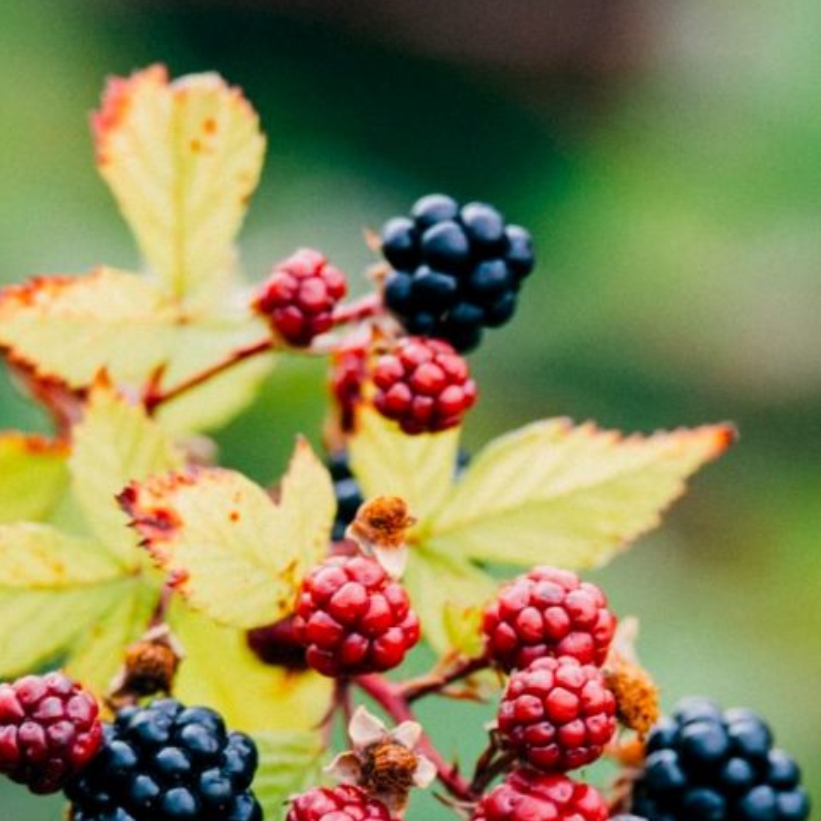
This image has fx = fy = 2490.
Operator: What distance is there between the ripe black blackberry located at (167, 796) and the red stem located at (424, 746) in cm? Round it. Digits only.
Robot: 3
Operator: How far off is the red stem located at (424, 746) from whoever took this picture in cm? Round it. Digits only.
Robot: 26
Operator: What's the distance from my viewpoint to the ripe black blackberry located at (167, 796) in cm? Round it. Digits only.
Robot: 24
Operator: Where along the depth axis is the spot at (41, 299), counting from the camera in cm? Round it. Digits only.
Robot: 28
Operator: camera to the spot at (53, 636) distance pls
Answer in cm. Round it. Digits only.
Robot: 26
